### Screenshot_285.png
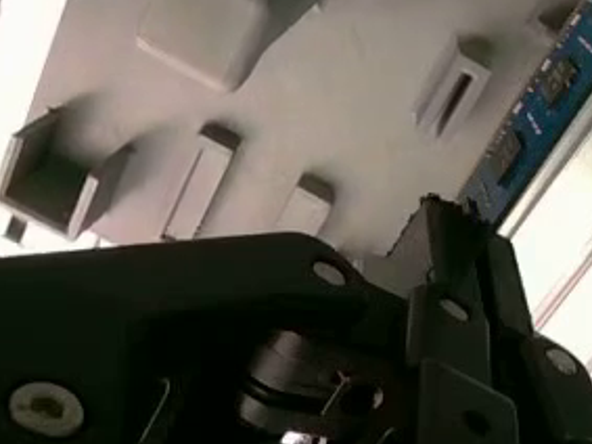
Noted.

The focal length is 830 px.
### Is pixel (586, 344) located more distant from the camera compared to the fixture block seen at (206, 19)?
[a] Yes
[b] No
a

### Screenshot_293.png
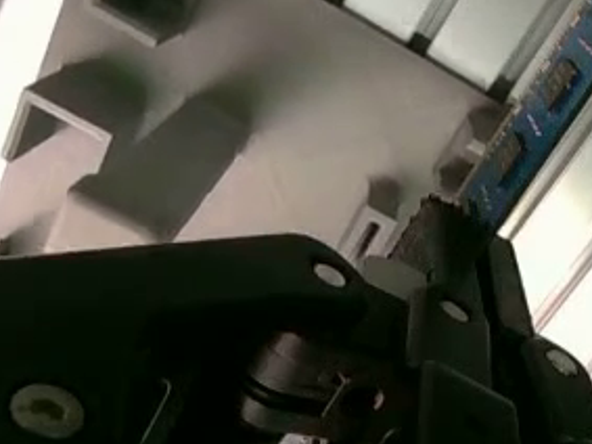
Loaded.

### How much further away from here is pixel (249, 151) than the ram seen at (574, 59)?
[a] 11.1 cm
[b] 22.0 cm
b

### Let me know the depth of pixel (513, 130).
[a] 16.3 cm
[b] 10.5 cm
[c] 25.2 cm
a

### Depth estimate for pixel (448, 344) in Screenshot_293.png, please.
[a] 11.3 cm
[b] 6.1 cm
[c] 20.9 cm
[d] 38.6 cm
a

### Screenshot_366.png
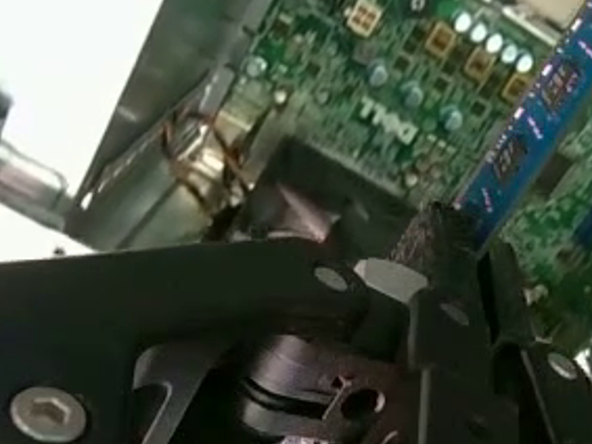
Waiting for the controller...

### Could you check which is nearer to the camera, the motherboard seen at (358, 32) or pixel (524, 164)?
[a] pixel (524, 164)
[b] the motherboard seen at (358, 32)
a

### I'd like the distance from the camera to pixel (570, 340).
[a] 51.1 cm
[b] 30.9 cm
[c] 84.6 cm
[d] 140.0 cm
b

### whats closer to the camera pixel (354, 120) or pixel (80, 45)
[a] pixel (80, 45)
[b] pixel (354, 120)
a

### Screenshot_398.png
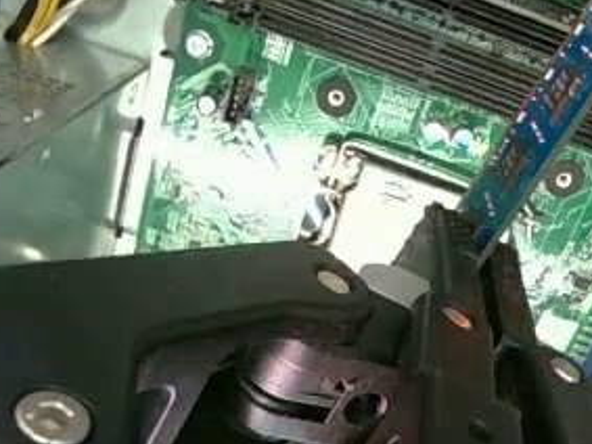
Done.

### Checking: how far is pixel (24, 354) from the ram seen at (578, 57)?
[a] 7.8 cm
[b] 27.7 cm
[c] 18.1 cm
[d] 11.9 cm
d

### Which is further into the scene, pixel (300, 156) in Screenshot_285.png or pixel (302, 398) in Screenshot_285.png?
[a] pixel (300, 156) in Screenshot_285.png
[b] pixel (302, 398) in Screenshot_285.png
a

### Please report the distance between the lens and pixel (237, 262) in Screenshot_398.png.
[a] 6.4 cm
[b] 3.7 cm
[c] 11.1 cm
c

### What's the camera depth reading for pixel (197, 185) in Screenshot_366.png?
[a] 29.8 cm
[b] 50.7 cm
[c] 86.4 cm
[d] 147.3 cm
a

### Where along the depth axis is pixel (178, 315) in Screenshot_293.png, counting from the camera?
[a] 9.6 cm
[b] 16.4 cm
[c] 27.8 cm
a

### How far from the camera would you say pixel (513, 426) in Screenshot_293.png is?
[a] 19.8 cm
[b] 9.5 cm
b

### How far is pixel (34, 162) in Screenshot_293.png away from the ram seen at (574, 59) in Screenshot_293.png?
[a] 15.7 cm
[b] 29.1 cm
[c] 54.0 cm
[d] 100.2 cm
b

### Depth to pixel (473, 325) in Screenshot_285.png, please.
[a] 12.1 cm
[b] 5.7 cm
a

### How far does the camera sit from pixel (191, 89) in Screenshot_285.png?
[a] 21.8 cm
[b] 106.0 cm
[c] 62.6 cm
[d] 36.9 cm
d

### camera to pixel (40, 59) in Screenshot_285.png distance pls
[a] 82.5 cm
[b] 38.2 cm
b

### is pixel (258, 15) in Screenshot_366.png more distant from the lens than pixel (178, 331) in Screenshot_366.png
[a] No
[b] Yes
b

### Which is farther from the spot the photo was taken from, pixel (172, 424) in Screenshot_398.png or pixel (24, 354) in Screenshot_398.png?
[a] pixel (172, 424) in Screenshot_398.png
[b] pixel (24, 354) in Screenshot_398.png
a

